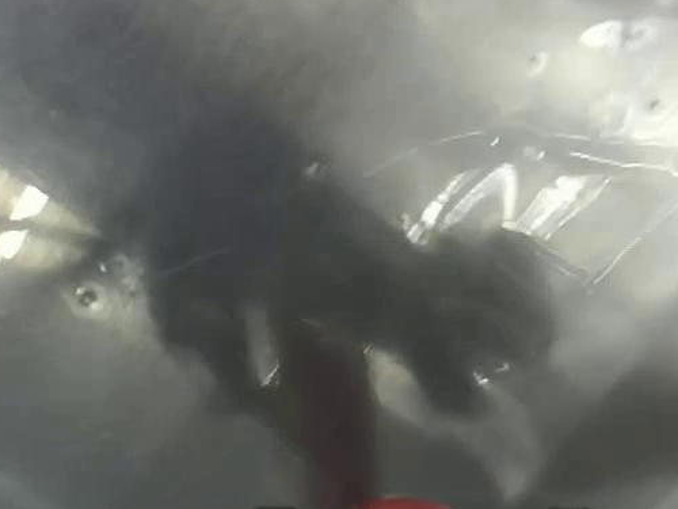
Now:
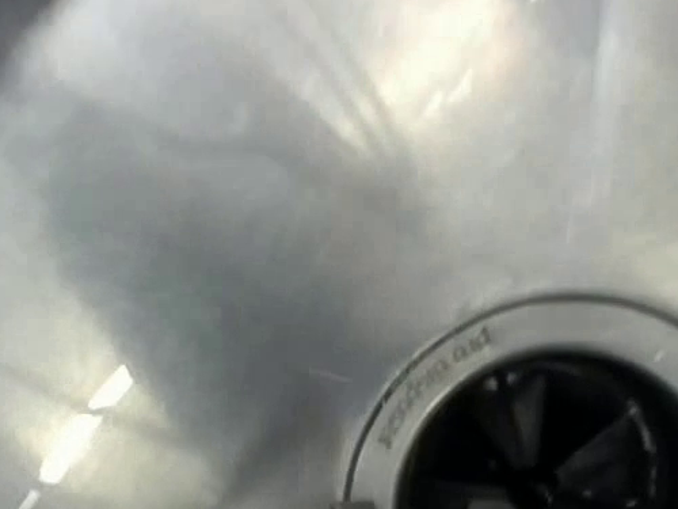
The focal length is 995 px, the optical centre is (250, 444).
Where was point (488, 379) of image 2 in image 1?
out of view
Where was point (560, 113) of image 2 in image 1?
out of view
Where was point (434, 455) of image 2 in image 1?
out of view
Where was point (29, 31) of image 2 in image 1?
out of view
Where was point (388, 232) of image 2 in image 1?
out of view
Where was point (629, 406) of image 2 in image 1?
out of view
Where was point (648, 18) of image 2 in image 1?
out of view
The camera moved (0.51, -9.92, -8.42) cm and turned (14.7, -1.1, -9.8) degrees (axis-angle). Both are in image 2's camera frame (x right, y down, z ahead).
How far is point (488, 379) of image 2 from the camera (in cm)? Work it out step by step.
Same point in image 1: out of view, so can't triangulate
Estimated depth ≈ 26.9 cm
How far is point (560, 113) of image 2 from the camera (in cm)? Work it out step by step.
Same point in image 1: out of view, so can't triangulate
Estimated depth ≈ 24.6 cm
